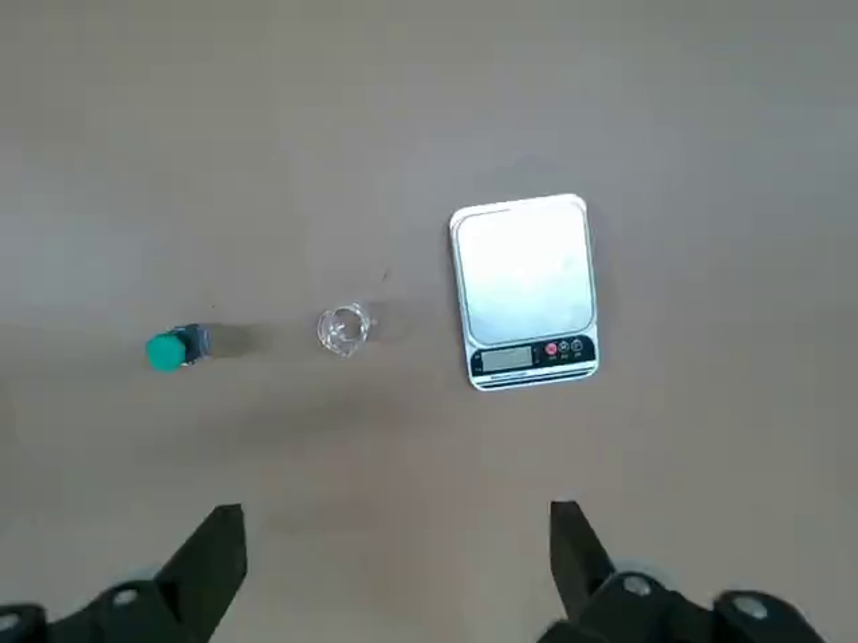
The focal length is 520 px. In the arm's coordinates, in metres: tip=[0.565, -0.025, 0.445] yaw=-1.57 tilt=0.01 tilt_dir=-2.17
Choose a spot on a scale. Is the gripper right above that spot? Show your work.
Scale: at (519, 251)
Where the gripper would land: (420, 324)
Offset right in the image ~ 0.106 m
Offset up in the image ~ 0.081 m
Image right, in the arm's axes = (cos(yaw), sin(yaw)) = (cos(-1.57), sin(-1.57)) = (0.001, -1.000)
Image up, in the arm's axes = (-sin(yaw), cos(yaw)) = (1.000, 0.001)
Move = offset right * image right + offset up * image up = 0.106 * (0.001, -1.000) + 0.081 * (1.000, 0.001) = (0.081, -0.106) m
New position = tip + move = (0.565, -0.025) + (0.081, -0.106) = (0.646, -0.131) m
Distance to move = sqrt(0.081**2 + (-0.106)**2) = 0.133 m
Lined up (within 0.02 m)? 0.133 >= 0.02, so no
